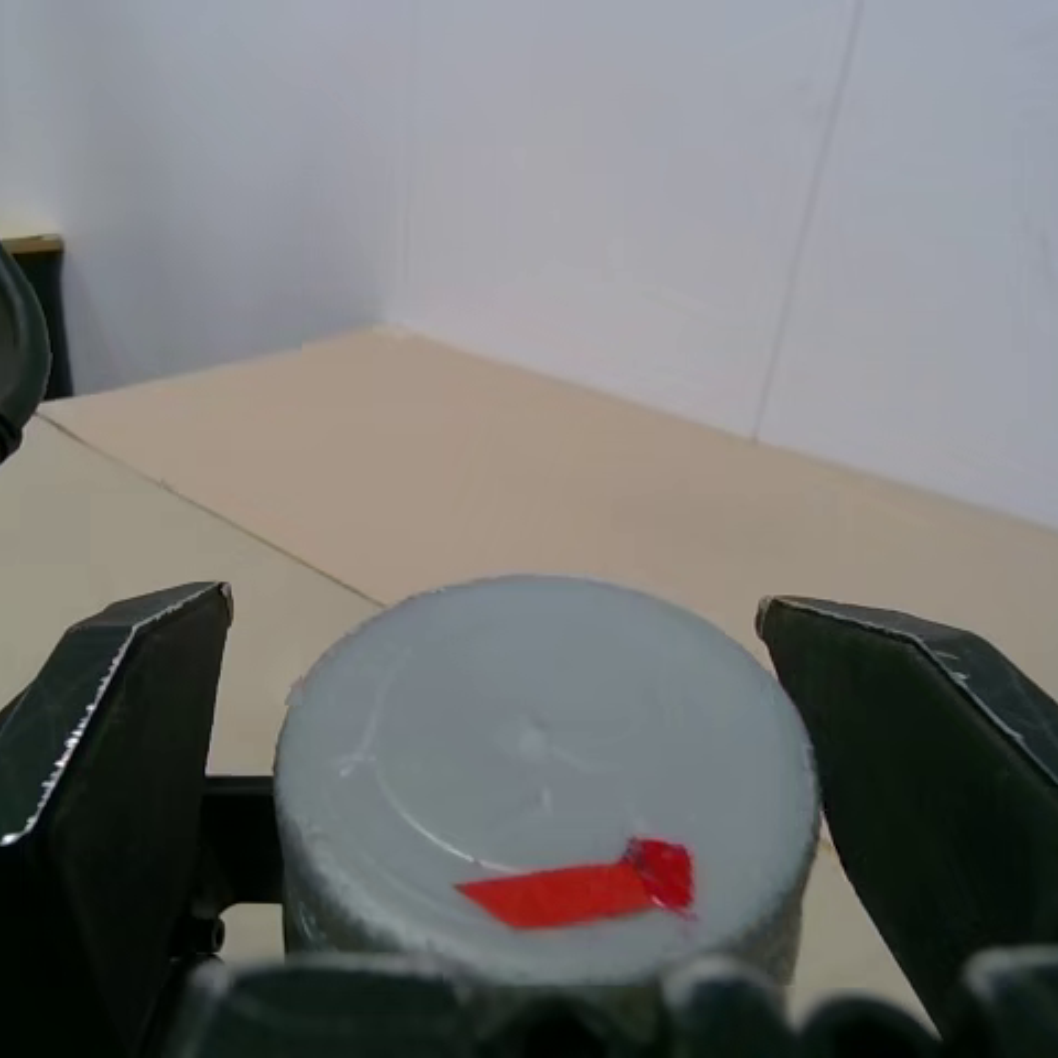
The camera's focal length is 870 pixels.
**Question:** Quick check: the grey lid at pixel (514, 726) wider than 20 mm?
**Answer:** Yes

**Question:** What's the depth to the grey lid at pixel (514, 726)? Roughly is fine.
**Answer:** Approx. 7 cm

